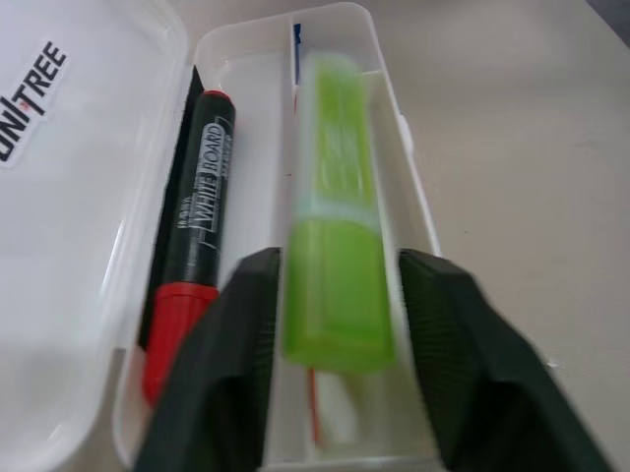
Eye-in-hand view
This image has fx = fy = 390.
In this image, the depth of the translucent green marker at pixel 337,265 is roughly 10 centimeters.
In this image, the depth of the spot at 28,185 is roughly 10 centimeters.
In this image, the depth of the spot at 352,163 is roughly 12 centimeters.
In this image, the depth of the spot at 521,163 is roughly 14 centimeters.
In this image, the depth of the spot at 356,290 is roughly 9 centimeters.
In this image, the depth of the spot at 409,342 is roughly 10 centimeters.
